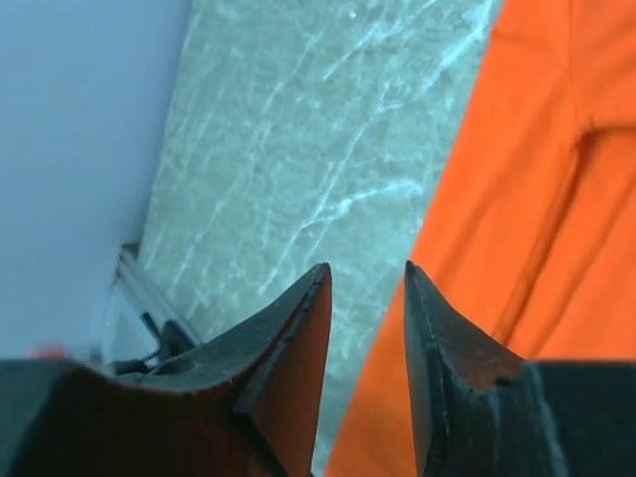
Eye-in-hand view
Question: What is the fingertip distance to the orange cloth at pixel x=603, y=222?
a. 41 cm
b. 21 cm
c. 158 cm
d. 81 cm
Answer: b. 21 cm

